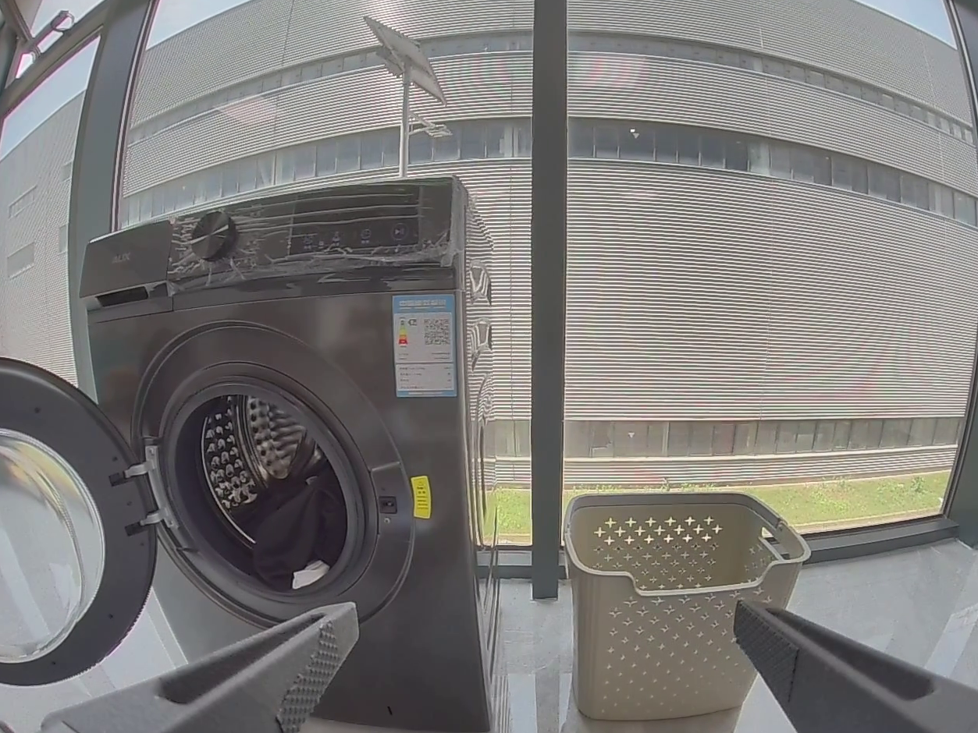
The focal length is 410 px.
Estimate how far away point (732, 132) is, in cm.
81.8
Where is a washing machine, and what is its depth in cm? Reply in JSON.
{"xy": [253, 482], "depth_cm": 53.7}
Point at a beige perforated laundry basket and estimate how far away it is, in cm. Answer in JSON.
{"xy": [659, 564], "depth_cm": 77.5}
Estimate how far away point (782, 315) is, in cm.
90.8
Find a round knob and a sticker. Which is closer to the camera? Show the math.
Round knob: at (216, 232), depth ≈ 36.7 cm
Sticker: at (424, 352), depth ≈ 42.1 cm
Comparison: 36.7 < 42.1
Closer to the camera: round knob
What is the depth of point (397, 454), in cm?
44.6
